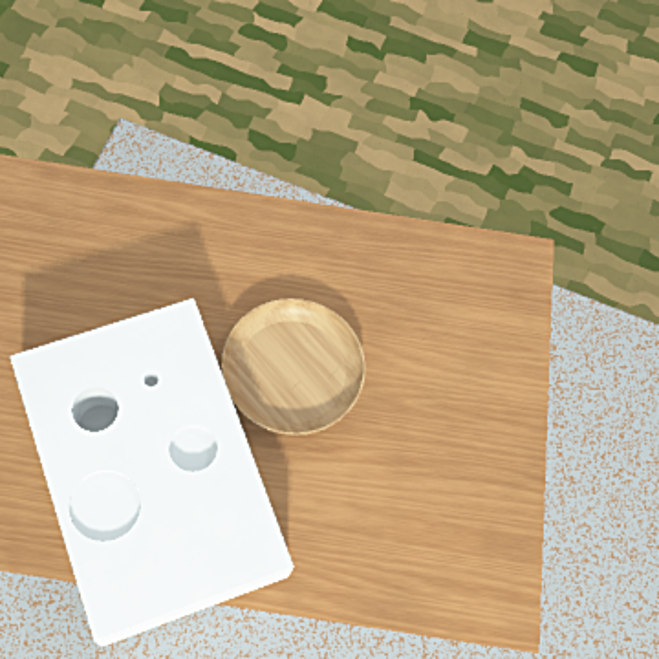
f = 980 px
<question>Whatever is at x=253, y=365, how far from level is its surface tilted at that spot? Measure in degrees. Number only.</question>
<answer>0</answer>
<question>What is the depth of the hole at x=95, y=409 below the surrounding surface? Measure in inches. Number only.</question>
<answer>1.8</answer>
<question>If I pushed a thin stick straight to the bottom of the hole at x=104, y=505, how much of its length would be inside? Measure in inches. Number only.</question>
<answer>0.2</answer>
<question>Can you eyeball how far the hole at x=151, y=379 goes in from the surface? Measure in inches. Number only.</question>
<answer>0.5</answer>
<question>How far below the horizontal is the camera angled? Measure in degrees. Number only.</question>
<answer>67</answer>
